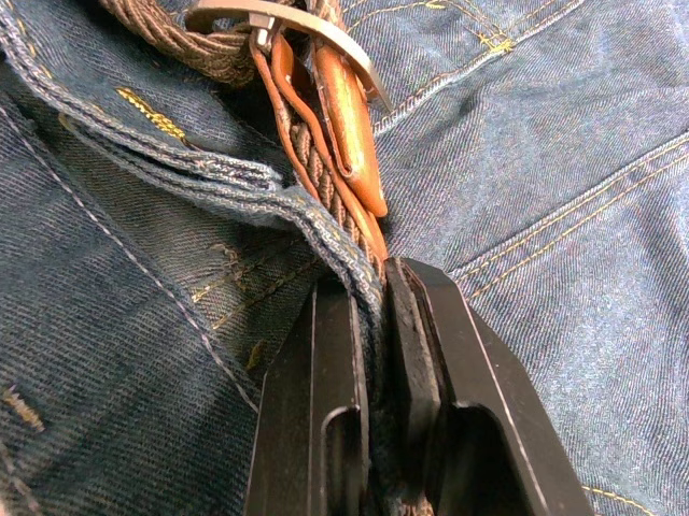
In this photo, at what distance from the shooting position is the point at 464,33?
167mm

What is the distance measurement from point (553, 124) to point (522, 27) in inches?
1.99

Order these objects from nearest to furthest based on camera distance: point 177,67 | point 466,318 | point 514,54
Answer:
point 466,318 → point 177,67 → point 514,54

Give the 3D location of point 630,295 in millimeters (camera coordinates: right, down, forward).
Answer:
(101, 15, 146)

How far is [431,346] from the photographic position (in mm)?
66

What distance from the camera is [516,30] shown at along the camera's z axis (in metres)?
0.18

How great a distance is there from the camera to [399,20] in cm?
15.0

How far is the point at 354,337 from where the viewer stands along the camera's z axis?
0.216 feet

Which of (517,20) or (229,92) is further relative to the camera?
(517,20)

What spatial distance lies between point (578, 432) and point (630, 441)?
2.2cm

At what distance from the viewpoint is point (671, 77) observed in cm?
19.1

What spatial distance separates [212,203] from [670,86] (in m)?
0.21

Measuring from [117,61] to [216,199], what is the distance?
0.05 meters

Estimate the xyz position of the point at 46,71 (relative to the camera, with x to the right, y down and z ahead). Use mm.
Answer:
(-59, -36, 83)

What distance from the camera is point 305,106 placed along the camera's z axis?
0.284ft

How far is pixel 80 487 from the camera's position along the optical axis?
0.07m

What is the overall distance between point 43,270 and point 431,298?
3.05 inches

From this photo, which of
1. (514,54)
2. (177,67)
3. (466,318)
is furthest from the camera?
(514,54)

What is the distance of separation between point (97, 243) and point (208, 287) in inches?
1.00

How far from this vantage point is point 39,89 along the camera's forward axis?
8.1 cm

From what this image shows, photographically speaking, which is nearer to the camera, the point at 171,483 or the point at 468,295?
the point at 171,483

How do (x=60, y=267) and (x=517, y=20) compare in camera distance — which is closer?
(x=60, y=267)

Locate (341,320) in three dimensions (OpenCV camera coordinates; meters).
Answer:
(0.000, 0.011, 0.068)
